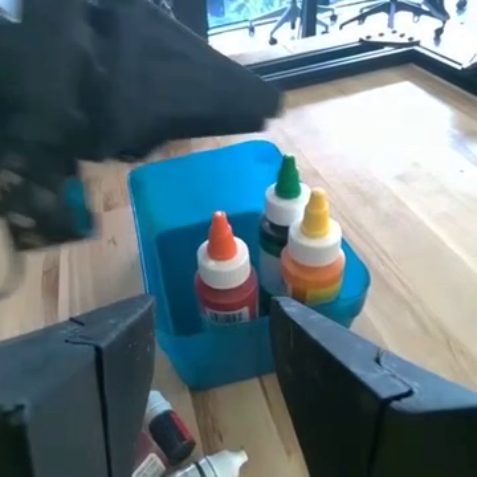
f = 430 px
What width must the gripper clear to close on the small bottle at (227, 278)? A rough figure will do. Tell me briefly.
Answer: roughly 0.03 m
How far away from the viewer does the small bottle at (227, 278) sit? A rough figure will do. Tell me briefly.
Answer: Roughly 0.22 m from the viewpoint.
